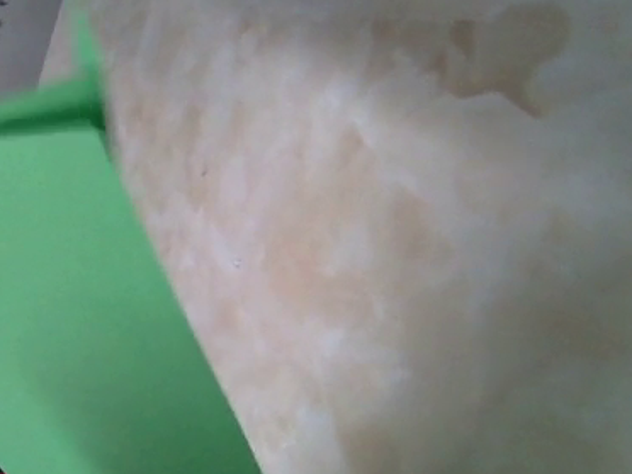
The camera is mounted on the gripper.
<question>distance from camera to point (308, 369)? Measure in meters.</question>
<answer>about 0.219 meters</answer>
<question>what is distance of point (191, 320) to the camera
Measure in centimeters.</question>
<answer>about 28.8 centimeters</answer>
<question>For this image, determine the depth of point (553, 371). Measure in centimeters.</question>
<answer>about 15.3 centimeters</answer>
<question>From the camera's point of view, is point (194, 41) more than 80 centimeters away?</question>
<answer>nope</answer>
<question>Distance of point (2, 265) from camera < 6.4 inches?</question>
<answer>yep</answer>
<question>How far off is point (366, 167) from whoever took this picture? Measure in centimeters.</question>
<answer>about 21.8 centimeters</answer>
